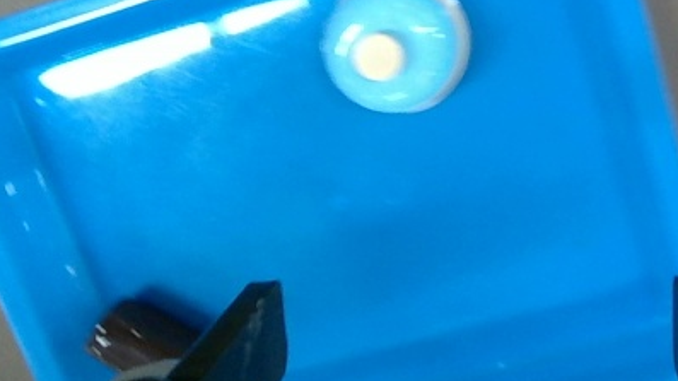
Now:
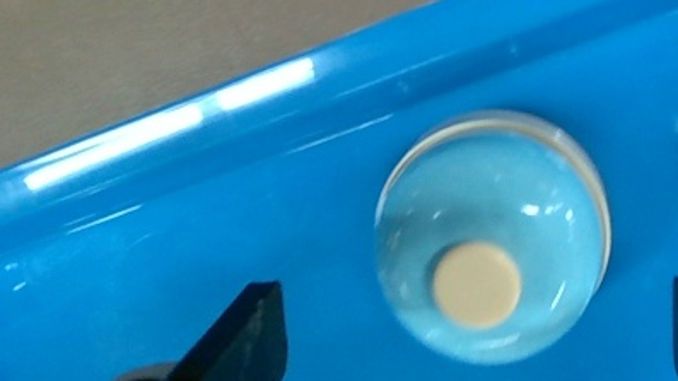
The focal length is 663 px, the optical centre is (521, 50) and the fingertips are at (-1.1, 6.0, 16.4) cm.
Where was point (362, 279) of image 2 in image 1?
[319, 71]
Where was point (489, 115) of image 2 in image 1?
out of view
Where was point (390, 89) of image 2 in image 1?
out of view
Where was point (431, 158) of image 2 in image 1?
out of view
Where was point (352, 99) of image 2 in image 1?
out of view
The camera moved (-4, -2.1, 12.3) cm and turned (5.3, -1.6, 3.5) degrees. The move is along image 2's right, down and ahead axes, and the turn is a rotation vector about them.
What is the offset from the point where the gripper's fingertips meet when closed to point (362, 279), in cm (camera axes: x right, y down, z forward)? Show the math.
Match in image 1: (319, 71)
Lens distortion: small
With the camera's turn undone = (319, 71) rotated by (-5.3, 1.6, -3.5) degrees = (341, 144)
Disparity in y = 144 - 279 = -135 px
Pixels from centre = 144 - 50 = 94 px
Depth = (focal length * move down - pixels from centre * move ahead) / disparity = (663 * (-2.1) - 94 * 12.3) / (-135) = (-1392.3 - 1156.2) / (-135) = -2548.5 / (-135) = 18.9 cm
Right of the camera = (x - centre x) * depth / focal length = (362 - 521) * 18.9 / 663 = -4.5 cm
Down from the camera = (y - centre y) * depth / focal length = (279 - 50) * 18.9 / 663 = 6.5 cm
From the fingertips = (right, down, depth) - fingertips = (-4.5, 6.5, 18.9) - (-1.1, 6.0, 16.4) = (-3.4, 0.5, 2.5) cm
Is that point where the fingertips would close? no
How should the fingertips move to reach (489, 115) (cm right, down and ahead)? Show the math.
Match in image 1: out of view, so can't triangulate
Estimated depth ~ 18.2 cm
Right of the camera = (x - centre x) * depth / focal length = (489 - 521) * 18.2 / 663 = -0.9 cm
Down from the camera = (y - centre y) * depth / focal length = (115 - 50) * 18.2 / 663 = 1.8 cm
From the fingertips = (right, down, depth) - fingertips = (-0.9, 1.8, 18.2) - (-1.1, 6.0, 16.4) = (0.2, -4.2, 1.8) cm
Is that point where the fingertips would close? no
